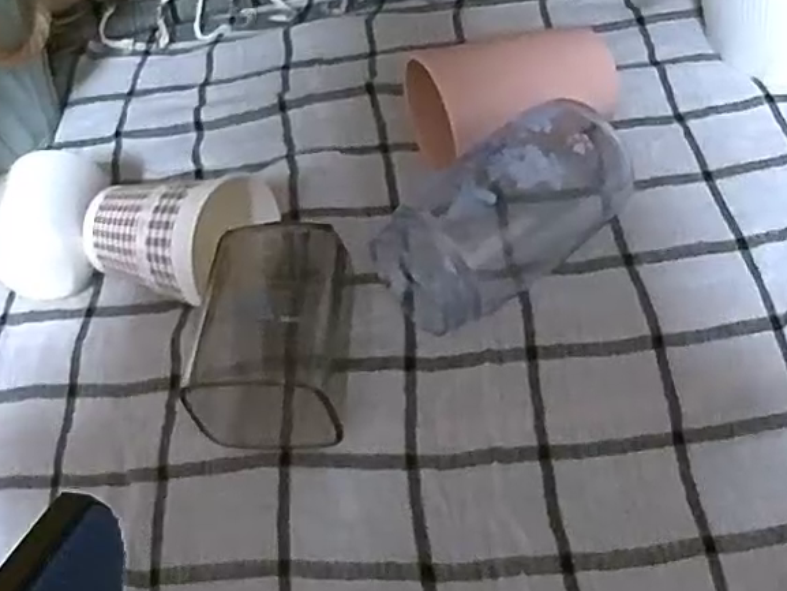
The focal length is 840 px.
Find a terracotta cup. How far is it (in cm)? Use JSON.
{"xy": [506, 88], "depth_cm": 42.6}
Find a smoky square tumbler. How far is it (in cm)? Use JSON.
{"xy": [272, 337], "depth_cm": 34.4}
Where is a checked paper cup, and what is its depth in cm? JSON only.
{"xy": [169, 238], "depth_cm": 38.1}
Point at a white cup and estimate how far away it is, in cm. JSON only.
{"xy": [42, 208], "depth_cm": 41.2}
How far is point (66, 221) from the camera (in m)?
0.415
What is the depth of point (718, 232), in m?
0.423
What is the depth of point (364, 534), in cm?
33.4
